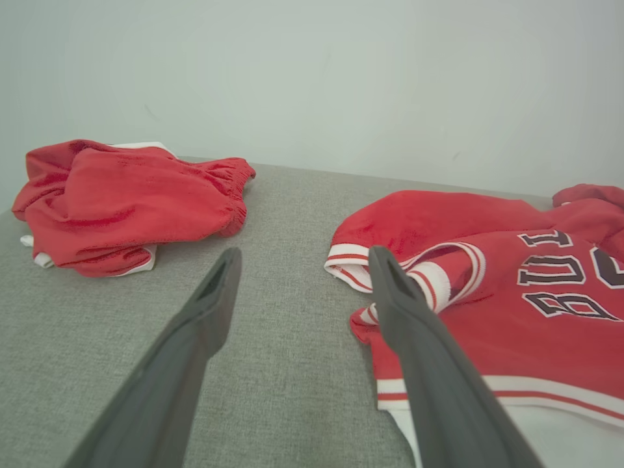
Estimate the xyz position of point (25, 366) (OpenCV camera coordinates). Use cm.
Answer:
(-17.2, 8.0, 17.4)

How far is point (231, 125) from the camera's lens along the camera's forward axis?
60.3 cm

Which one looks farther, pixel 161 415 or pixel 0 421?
pixel 0 421

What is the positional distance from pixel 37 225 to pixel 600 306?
0.435 meters

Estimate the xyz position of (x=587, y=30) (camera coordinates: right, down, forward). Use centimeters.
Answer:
(44.3, -32.9, 50.3)

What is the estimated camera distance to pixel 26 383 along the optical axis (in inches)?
6.56

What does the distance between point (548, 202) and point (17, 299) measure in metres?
0.598

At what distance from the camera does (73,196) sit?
0.225m

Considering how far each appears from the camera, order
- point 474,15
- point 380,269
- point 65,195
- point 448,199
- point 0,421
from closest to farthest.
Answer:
point 380,269 → point 0,421 → point 65,195 → point 448,199 → point 474,15

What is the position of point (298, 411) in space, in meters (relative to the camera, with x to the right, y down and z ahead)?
(-0.007, 0.099, 0.170)

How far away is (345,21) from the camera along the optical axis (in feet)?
1.688

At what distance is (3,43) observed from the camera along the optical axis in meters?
0.543

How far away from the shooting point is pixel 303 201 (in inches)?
13.99

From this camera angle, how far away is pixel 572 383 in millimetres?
180

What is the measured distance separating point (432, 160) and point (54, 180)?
59.0cm

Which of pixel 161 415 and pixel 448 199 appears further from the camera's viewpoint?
pixel 448 199

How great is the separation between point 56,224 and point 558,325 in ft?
1.216

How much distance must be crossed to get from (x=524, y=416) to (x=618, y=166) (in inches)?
27.20

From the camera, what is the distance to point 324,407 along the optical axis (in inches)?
6.81

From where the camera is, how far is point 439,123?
1.931 feet

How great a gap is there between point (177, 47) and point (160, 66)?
1.90 inches

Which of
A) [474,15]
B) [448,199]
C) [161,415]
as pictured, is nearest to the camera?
[161,415]

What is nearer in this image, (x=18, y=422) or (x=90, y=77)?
(x=18, y=422)
